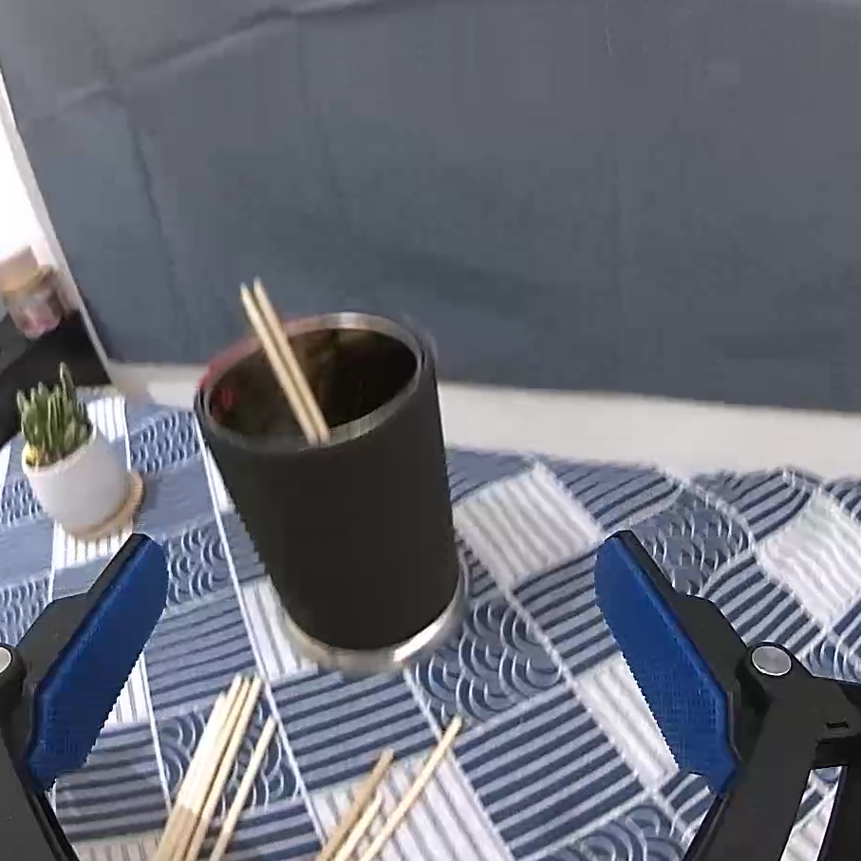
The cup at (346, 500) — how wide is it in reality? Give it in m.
Approx. 0.097 meters
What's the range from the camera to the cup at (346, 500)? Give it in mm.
Approx. 228 millimeters
